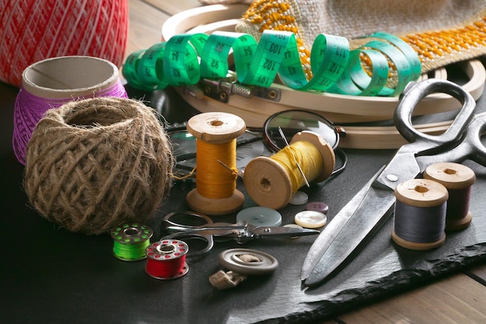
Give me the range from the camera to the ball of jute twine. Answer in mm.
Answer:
607 mm
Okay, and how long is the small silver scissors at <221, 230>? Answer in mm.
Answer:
85 mm
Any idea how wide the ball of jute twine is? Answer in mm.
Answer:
82 mm
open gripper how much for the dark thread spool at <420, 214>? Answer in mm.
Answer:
27 mm
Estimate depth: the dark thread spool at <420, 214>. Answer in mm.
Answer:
600 mm
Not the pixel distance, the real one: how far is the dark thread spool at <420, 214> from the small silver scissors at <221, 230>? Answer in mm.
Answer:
108 mm
